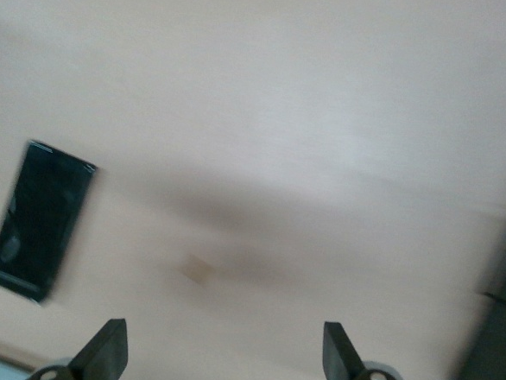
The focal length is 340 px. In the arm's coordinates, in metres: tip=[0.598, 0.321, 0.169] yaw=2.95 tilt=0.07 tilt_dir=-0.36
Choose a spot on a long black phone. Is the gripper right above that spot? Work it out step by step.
Long black phone: at (45, 203)
Going straight down, the gripper lands at: (250, 248)
Offset right in the picture ~ -0.208 m
Offset up in the picture ~ 0.047 m
Picture right, in the arm's axes = (cos(yaw), sin(yaw)) = (cos(2.95), sin(2.95)) = (-0.982, 0.190)
Picture up, in the arm's axes = (-sin(yaw), cos(yaw)) = (-0.190, -0.982)
Move = offset right * picture right + offset up * picture up = -0.208 * (-0.982, 0.190) + 0.047 * (-0.190, -0.982) = (0.195, -0.086) m
New position = tip + move = (0.598, 0.321) + (0.195, -0.086) = (0.793, 0.235) m
Length of the move = sqrt(0.195**2 + (-0.086)**2) = 0.213 m
Lined up (within 0.02 m)? 0.213 >= 0.02, so no
